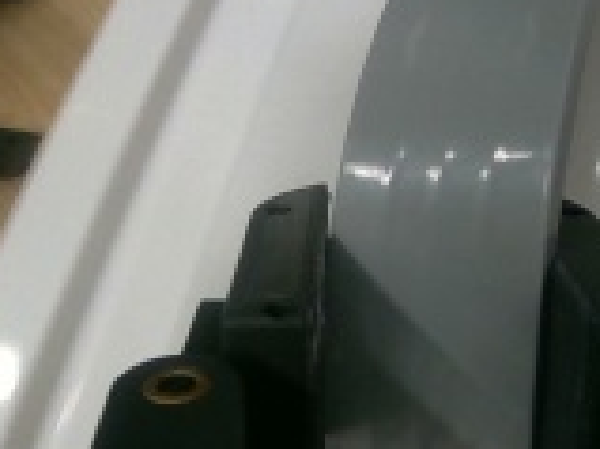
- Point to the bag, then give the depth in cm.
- I can't see the bag here.
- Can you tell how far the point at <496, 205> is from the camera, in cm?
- In camera coordinates, the point at <496, 205> has a depth of 8.5 centimetres.
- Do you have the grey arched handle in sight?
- yes
